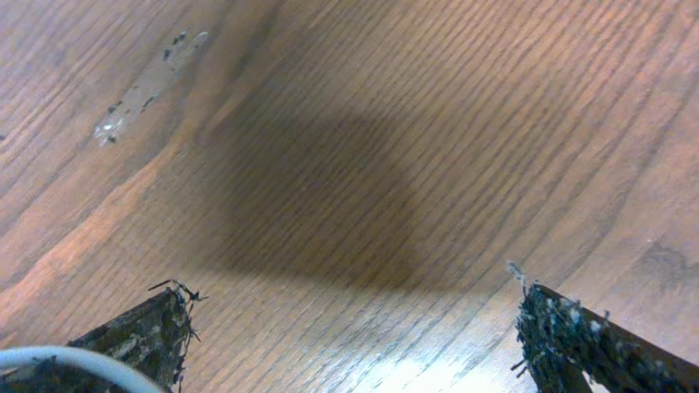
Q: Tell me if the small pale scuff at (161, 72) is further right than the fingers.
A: No.
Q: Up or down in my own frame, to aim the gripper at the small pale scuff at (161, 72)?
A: Up.
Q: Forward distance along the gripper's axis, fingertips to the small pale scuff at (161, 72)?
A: About 128 millimeters.
